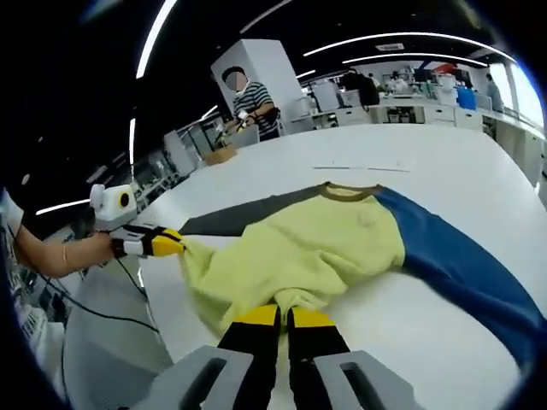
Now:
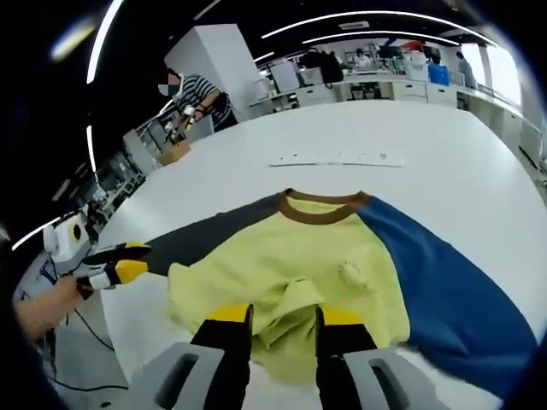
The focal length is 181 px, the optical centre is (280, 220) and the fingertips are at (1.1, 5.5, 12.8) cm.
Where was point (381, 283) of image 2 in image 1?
[387, 232]
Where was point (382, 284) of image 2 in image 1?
[387, 233]
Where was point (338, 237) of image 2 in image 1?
[358, 209]
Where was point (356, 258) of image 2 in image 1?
[370, 221]
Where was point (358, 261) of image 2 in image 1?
[372, 223]
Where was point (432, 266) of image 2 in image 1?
[426, 228]
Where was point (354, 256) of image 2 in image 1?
[369, 220]
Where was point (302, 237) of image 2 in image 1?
[334, 209]
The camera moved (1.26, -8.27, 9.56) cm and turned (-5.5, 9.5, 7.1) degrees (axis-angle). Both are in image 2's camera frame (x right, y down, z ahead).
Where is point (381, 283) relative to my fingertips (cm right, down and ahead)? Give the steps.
In image 1: (387, 232)
Lens distortion: too large to triangulate
Depth by eye: about 14.6 cm
Right of the camera: about 9.6 cm
Down from the camera: about 6.0 cm
Offset = (right, down, depth) - fingertips = (9.6, 6.0, 14.6) - (1.1, 5.5, 12.8) = (8.5, 0.5, 1.8) cm
Is that point where the fingertips would close? no
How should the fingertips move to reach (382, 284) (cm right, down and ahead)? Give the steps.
In image 1: (387, 233)
Lens distortion: too large to triangulate
Depth by eye: about 14.5 cm
Right of the camera: about 9.6 cm
Down from the camera: about 6.1 cm
Offset = (right, down, depth) - fingertips = (9.6, 6.1, 14.5) - (1.1, 5.5, 12.8) = (8.5, 0.6, 1.7) cm
Is that point where the fingertips would close? no
